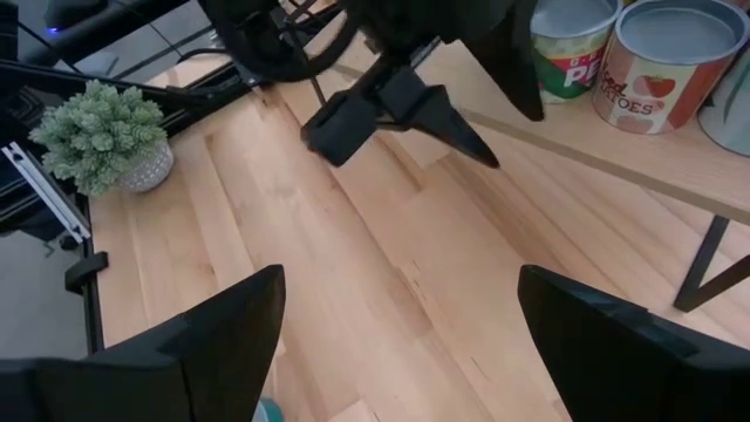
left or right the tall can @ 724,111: right
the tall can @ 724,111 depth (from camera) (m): 0.226
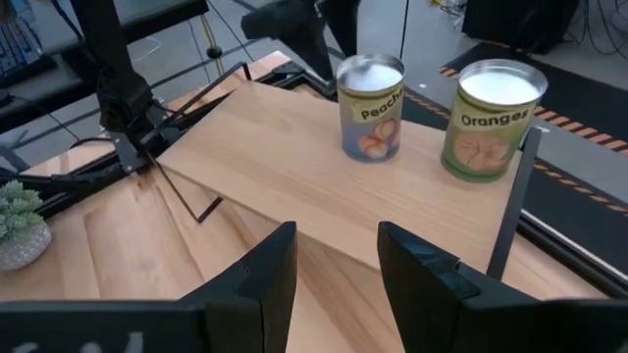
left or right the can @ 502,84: right
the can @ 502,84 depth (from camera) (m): 0.268
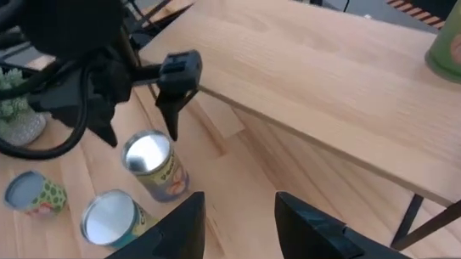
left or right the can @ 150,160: left
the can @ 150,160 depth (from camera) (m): 0.355
